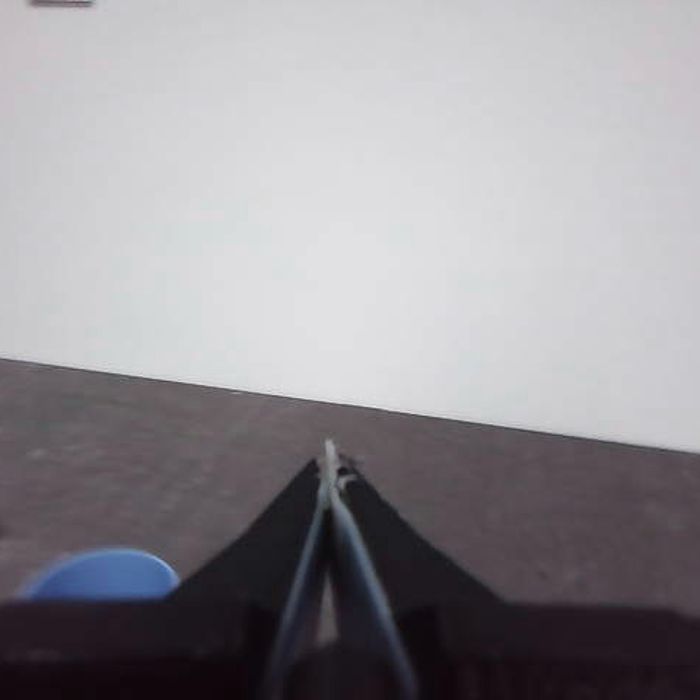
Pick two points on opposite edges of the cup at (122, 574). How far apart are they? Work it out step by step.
Real size ~ 7.6 cm
Edge pixels: (37, 574), (177, 574)
Size in the image = 177 - 37 = 140 px
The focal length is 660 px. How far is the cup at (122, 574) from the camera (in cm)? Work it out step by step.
Distance = focal length * real size / size in the image = 660 * 7.6 / 140 = 35.8 cm
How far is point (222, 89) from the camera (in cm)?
71.8
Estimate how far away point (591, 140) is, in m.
0.664
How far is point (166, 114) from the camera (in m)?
0.740
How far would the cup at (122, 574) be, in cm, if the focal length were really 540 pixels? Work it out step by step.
Distance = focal length * real size / size in the image = 540 * 7.6 / 140 = 29.3 cm
